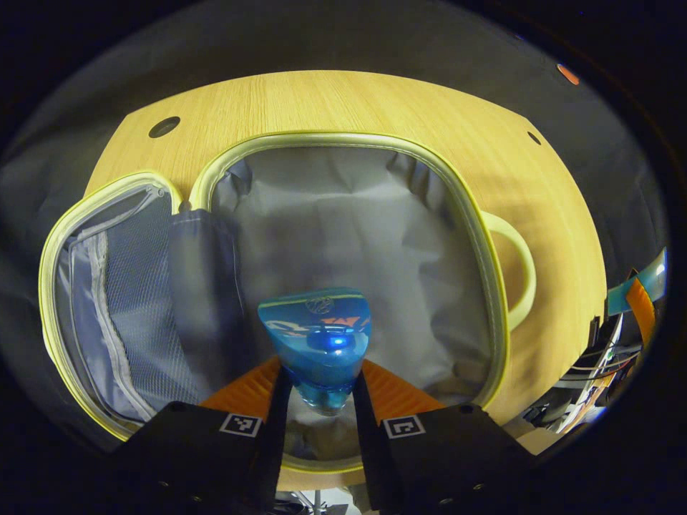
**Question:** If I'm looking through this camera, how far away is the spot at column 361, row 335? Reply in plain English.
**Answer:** I'd say 8.5 centimeters.

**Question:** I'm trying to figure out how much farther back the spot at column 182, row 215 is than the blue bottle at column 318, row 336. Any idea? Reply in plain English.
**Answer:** Roughly 3.3 centimeters farther from the camera.

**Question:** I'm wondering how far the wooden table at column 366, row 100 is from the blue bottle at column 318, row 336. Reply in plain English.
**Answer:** Straight line: 37.2 centimeters.

